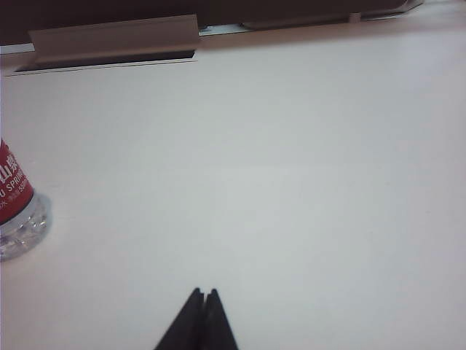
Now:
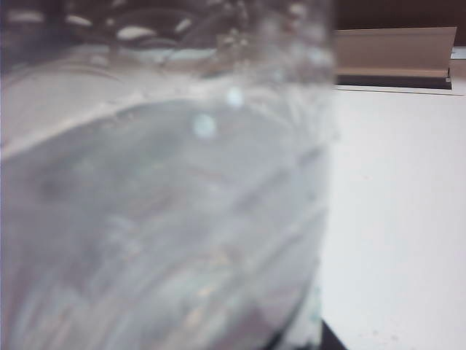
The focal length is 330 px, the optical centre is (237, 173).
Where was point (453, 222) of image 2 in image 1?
[155, 127]
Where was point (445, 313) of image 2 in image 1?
[131, 162]
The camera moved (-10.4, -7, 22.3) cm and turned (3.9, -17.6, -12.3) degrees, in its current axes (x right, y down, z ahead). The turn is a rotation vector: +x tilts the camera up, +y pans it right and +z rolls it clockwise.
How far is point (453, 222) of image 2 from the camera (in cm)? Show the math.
Same point in image 1: (155, 127)
Lens distortion: small
With the camera's turn undone = (155, 127) rotated by (-3.9, 17.6, 12.3) degrees = (266, 145)
Shift in x = 266 - 453 = -187 px
Pixels from centre = 266 - 237 = 29 px
Depth = (focal length * move right - pixels from centre * move ahead) / shift = (330 * (-10.4) - 29 * 22.3) / (-187) = (-3432 - 646.7) / (-187) = -4078.7 / (-187) = 21.8 cm
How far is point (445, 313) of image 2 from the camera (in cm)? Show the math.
Same point in image 1: (131, 162)
Lens distortion: small
With the camera's turn undone = (131, 162) rotated by (-3.9, 17.6, 12.3) degrees = (237, 174)
Shift in x = 237 - 445 = -208 px
Pixels from centre = 237 - 237 = 0 px
Depth = (focal length * move right - pixels from centre * move ahead) / shift = (330 * (-10.4) - 0 * 22.3) / (-208) = (-3432 - 0) / (-208) = -3432 / (-208) = 16.5 cm
